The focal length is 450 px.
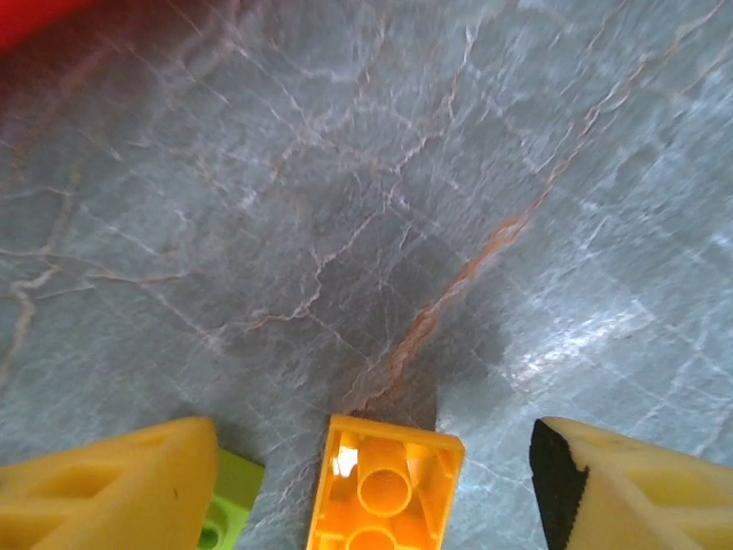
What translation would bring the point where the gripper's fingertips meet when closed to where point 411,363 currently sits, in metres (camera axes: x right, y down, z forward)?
(0.013, -0.011, 0.031)

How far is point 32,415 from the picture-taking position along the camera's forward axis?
0.13 meters

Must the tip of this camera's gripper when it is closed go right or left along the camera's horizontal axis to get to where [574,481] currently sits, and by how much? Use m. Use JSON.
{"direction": "right", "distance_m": 0.034}

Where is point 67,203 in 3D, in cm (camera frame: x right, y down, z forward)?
(-7.8, -1.9, 11.8)

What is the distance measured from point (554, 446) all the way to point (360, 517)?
5.4cm

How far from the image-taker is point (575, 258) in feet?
0.39

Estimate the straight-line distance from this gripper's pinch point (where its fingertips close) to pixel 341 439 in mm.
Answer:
25

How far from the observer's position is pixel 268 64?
11.3 centimetres

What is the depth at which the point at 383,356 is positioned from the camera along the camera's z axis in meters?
0.12

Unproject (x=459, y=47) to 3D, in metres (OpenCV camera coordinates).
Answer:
(0.025, -0.057, 0.112)

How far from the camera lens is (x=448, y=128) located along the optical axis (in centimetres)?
11.5

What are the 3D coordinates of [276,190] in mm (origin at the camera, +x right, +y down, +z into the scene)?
(-22, -22, 117)

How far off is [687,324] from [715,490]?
0.240ft

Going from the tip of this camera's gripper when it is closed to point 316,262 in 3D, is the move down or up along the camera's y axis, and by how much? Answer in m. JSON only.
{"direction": "up", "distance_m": 0.038}

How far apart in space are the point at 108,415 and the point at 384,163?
0.10 meters

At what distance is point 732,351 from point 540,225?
0.213 feet

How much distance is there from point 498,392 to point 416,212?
5.5 centimetres

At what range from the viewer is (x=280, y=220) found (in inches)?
4.66

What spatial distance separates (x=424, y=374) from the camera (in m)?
0.12

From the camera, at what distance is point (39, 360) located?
0.408 ft

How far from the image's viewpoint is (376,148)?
0.12 meters

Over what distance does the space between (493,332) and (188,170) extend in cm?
9.2
